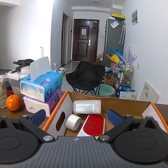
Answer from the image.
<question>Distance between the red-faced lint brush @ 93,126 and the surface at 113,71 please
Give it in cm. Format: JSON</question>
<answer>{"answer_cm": 224.6}</answer>
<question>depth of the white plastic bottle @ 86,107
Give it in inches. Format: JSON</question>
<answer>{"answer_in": 10.8}</answer>
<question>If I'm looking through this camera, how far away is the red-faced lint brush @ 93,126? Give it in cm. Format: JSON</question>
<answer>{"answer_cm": 21.5}</answer>
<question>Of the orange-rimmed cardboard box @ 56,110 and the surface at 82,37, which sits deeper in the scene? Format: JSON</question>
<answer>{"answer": "surface at 82,37"}</answer>
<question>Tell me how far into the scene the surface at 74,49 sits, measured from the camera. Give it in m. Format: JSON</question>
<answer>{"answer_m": 4.341}</answer>
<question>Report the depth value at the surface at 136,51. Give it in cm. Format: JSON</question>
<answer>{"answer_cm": 161.3}</answer>
